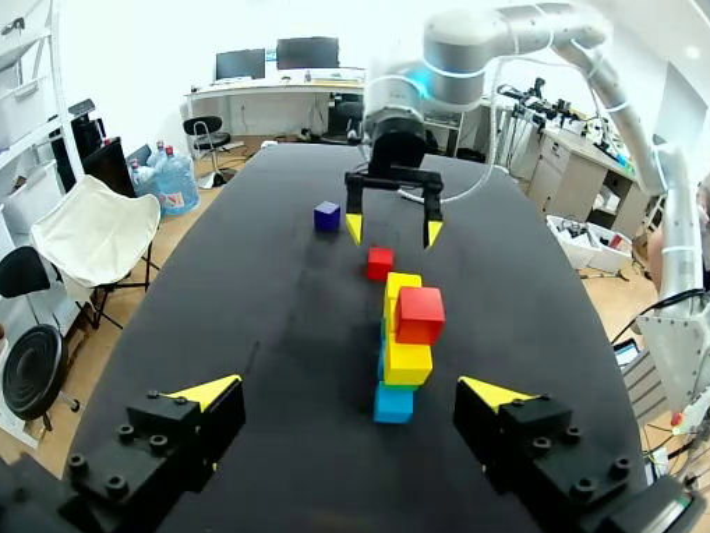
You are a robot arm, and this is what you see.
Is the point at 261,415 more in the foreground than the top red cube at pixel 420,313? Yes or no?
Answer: No
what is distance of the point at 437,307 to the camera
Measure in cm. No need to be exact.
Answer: ~20 cm
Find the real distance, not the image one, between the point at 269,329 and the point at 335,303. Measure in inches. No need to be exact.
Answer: ~3 in
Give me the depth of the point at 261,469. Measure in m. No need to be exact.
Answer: ~0.20 m
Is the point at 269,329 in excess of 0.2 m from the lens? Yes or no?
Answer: Yes
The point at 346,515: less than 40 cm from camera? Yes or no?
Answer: Yes
